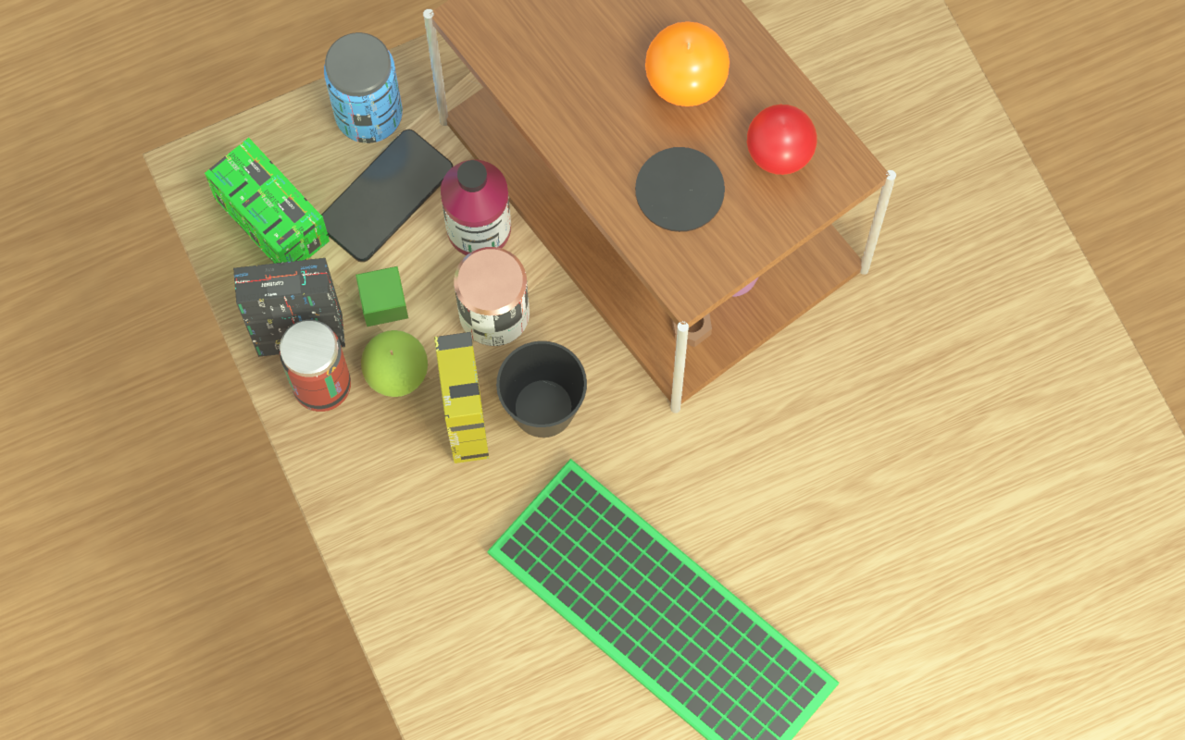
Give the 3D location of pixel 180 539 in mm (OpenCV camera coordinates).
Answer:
(-536, 221, 3430)

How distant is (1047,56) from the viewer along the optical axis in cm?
362.9

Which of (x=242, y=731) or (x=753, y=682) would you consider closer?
(x=753, y=682)

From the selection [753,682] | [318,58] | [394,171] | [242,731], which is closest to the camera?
[753,682]

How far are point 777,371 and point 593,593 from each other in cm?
30.8

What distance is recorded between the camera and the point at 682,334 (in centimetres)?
249.2

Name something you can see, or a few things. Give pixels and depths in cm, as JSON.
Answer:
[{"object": "ball", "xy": [781, 139], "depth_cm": 247.3}, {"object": "cup", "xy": [542, 387], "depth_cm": 275.0}]

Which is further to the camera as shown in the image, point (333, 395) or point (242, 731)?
point (242, 731)

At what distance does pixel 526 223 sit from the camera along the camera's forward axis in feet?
9.21

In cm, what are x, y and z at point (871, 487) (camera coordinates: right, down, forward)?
(28.8, 12.1, 272.1)

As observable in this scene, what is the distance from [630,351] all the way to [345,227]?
33.2cm

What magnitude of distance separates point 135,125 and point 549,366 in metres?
1.11

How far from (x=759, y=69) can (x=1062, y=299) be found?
1.487 ft

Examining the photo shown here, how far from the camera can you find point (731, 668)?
264.8cm

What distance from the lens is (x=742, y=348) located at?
108.14 inches

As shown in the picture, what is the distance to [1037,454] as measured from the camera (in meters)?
2.73

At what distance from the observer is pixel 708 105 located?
255.2cm

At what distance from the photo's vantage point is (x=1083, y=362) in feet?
9.05
